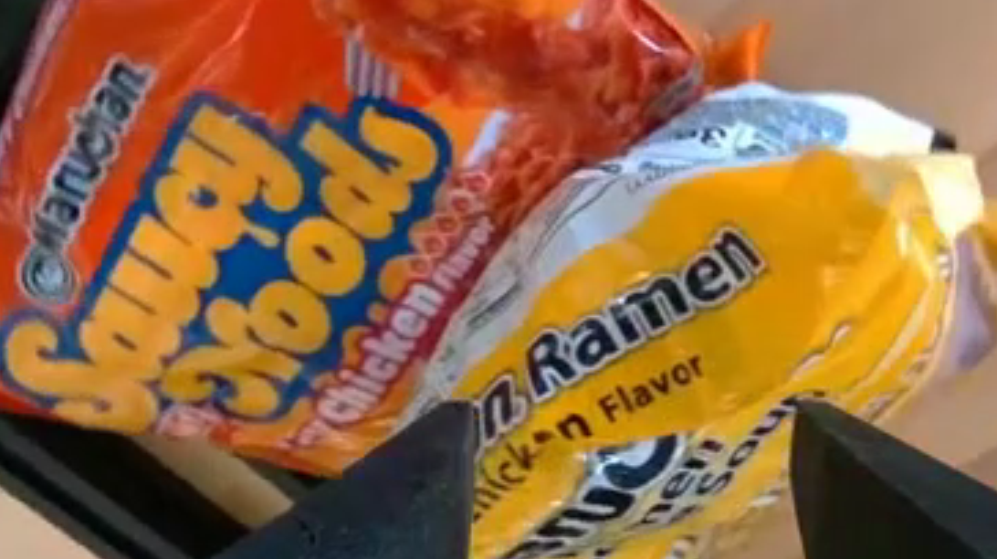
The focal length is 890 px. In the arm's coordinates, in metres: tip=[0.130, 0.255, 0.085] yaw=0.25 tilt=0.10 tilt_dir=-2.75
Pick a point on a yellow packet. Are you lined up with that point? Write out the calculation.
Yellow packet: pixel (729, 371)
Where the gripper would land: (631, 377)
Gap right in the picture ≈ 0.014 m
Gap up in the picture ≈ 0.002 m
Picture right, in the arm's axes = (cos(yaw), sin(yaw)) = (cos(0.25), sin(0.25)) = (0.969, 0.247)
Picture up, in the arm's axes = (-sin(yaw), cos(yaw)) = (-0.247, 0.969)
Move = gap right · picture right + gap up · picture up = 0.014 · (0.969, 0.247) + 0.002 · (-0.247, 0.969) = (0.013, 0.005) m
Target = tip + move = (0.130, 0.255) + (0.013, 0.005) = (0.143, 0.260) m
Length of the move = √(0.013² + 0.005²) = 0.014 m
Lined up (within 0.02 m)? 0.014 < 0.02, so yes
